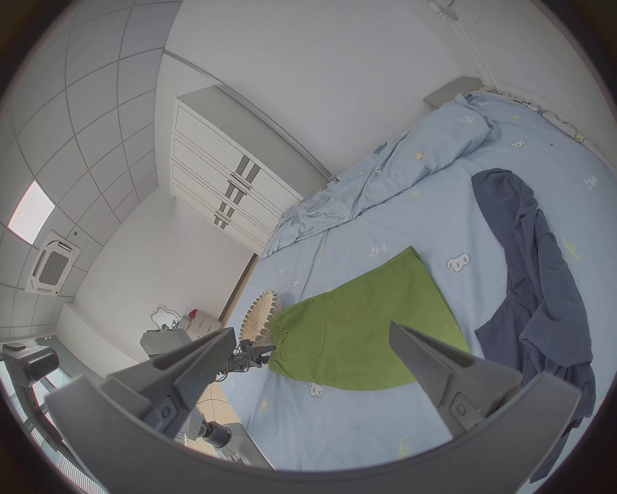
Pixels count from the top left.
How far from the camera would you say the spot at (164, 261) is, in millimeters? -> roughly 2702 millimeters
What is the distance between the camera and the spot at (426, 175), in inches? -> roughly 18.4 inches
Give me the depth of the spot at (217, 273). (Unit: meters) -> roughly 3.193 meters
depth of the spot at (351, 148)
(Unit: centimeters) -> roughly 140.2 centimeters
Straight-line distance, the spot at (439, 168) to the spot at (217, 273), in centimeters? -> roughly 369.2 centimeters
